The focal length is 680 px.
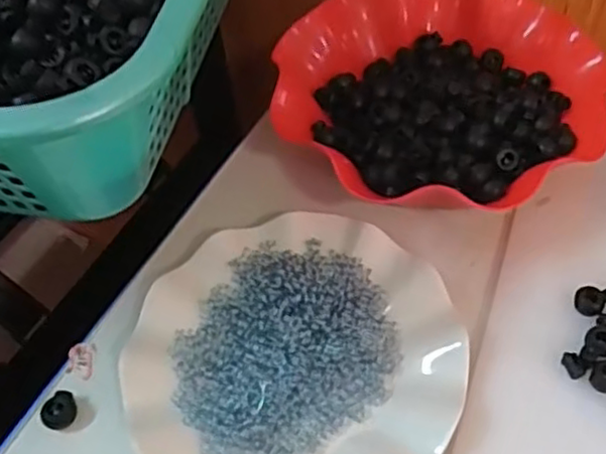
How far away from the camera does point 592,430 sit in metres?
0.35

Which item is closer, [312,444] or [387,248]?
[312,444]

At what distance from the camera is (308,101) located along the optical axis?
48.5 centimetres

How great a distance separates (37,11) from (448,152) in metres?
0.24

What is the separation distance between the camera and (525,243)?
1.423ft

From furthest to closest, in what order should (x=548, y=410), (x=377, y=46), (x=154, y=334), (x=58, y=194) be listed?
(x=377, y=46) > (x=154, y=334) > (x=548, y=410) > (x=58, y=194)

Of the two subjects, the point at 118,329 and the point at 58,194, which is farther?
the point at 118,329

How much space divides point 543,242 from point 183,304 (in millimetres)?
230

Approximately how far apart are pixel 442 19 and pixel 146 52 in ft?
1.06

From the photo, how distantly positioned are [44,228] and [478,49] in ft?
1.21

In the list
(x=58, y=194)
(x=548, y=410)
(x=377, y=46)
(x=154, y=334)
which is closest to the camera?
(x=58, y=194)

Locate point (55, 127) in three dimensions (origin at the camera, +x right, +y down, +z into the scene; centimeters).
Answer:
(-8.8, -3.6, 25.4)

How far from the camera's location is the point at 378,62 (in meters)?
0.54

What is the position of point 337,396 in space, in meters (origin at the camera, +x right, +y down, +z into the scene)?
(0.019, 0.093, 0.377)

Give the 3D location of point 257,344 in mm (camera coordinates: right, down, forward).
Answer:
(-25, 67, 393)

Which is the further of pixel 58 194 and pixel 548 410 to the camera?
pixel 548 410

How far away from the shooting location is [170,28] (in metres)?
0.28

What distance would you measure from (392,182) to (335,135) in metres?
0.06

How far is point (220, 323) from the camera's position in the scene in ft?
1.34

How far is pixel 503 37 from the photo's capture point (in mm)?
513

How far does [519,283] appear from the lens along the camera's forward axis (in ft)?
1.36

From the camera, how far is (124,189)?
0.34m

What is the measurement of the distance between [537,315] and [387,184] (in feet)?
0.39
